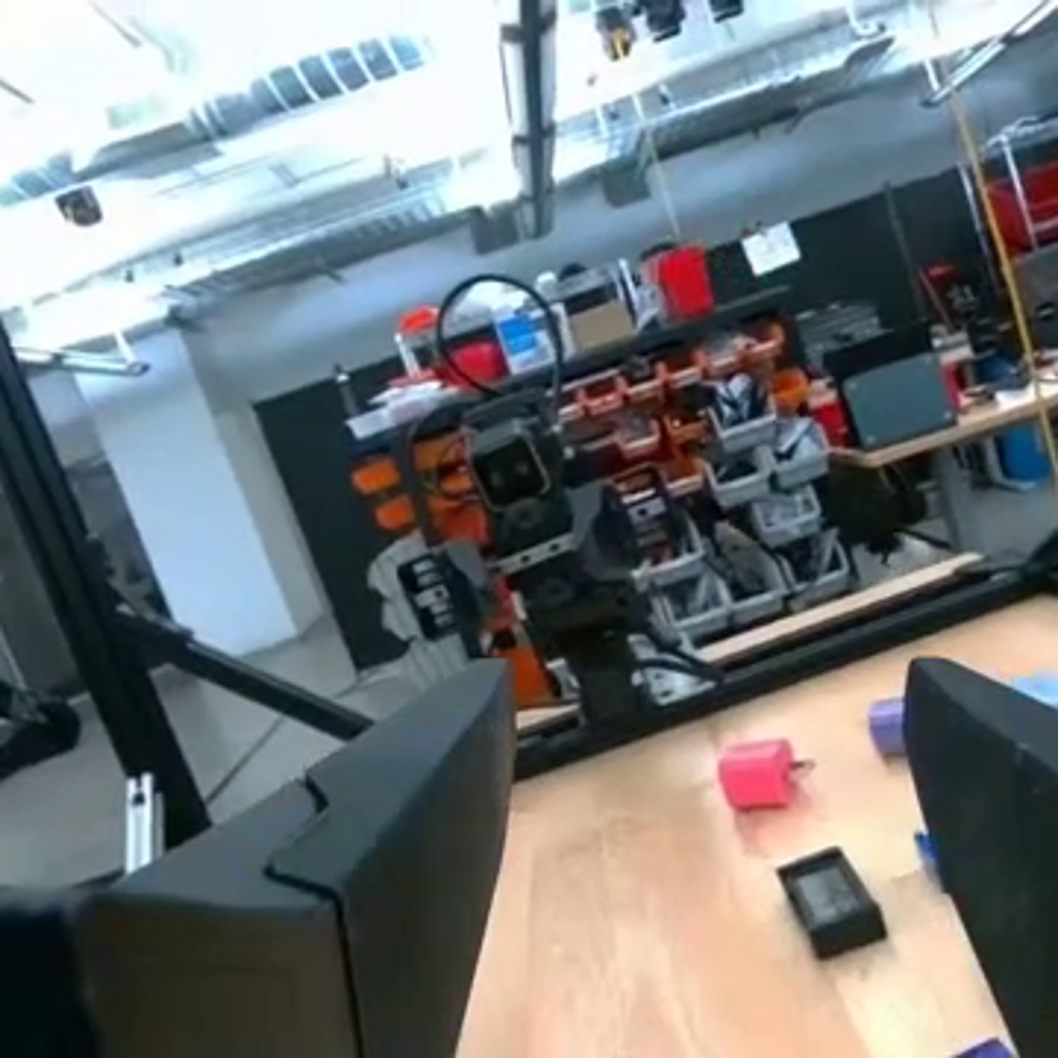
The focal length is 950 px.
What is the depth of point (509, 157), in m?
4.63
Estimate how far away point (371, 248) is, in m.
4.82
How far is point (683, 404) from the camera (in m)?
2.37
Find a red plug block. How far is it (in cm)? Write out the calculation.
Location: (759, 762)
Endpoints: (718, 775), (792, 775)
Apparent span = 792 - 718 = 74 px
Physical span: about 4.4 cm
Distance from the camera = focal length * physical span / apparent span = 950 * 4.4 / 74 = 56.5 cm
